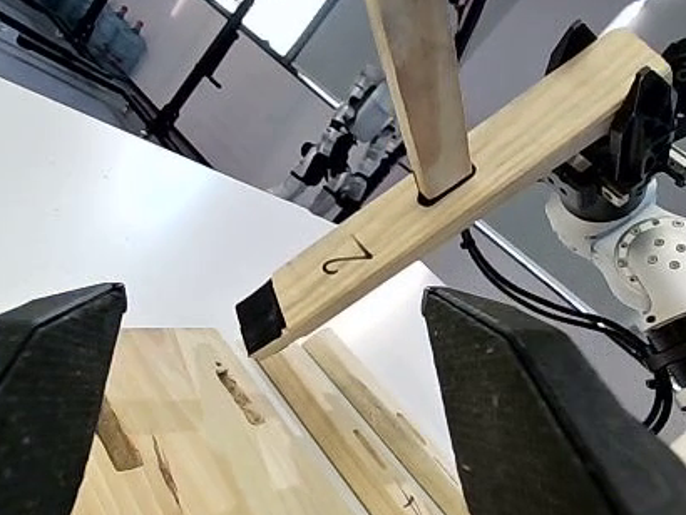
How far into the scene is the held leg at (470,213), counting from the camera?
26.5 cm
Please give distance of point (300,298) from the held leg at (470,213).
9.8 cm
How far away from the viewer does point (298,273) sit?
27.8 cm
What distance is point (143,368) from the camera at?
23.3 cm
